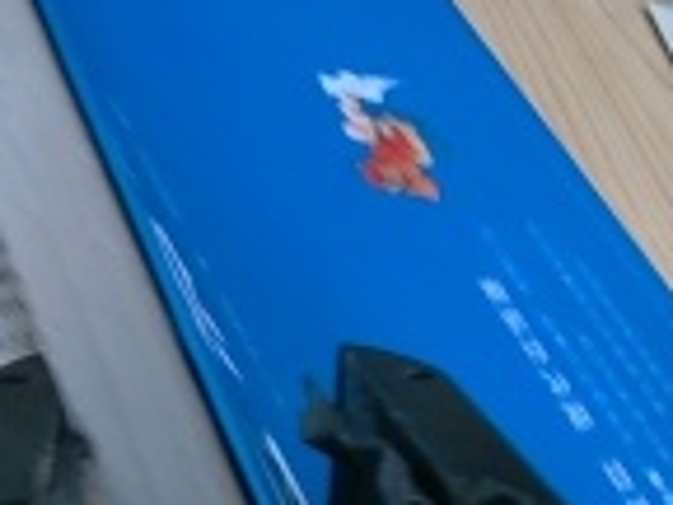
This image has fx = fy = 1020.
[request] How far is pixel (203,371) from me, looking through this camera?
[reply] 9.4 cm
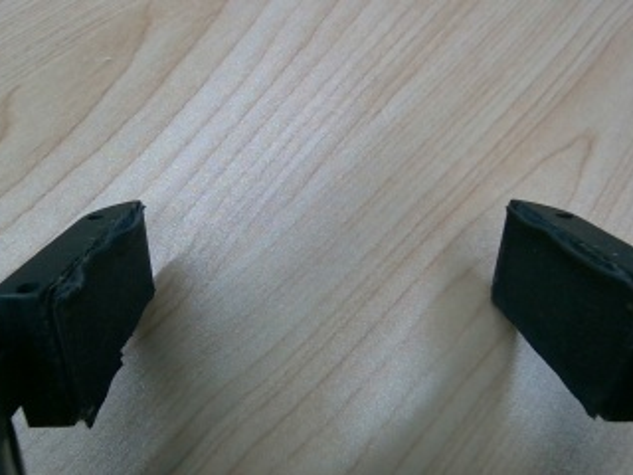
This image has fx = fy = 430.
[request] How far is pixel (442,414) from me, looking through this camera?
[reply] 9.4 cm
